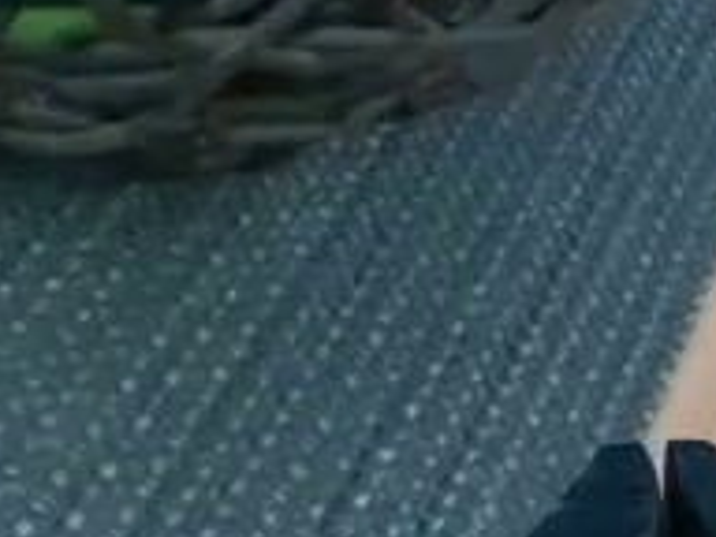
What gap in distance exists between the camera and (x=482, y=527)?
0.761 ft

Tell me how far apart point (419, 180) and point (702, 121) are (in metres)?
0.074

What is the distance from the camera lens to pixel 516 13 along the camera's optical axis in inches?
7.22

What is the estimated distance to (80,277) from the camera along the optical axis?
0.246 m

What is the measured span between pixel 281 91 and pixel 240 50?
0.093 ft

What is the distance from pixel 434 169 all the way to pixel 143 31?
0.121 meters

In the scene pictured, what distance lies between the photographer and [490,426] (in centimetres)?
24.2

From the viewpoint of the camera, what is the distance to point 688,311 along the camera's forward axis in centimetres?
26.1

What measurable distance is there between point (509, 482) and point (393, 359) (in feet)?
0.112

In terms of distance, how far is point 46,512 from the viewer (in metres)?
0.224

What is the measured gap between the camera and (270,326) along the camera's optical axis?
246 millimetres

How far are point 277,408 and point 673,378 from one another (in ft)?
0.274

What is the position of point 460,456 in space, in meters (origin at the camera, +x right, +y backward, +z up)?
(0.021, -0.238, -0.037)

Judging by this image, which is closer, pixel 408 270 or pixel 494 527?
pixel 494 527

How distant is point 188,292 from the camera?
24.8 cm

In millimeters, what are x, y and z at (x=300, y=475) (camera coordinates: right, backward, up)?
(-10, -233, -39)

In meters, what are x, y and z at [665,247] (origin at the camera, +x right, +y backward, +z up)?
(0.070, -0.267, 0.005)

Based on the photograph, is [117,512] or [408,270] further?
[408,270]

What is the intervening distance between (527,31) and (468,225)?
0.086 meters

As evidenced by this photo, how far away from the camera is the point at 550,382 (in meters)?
0.248
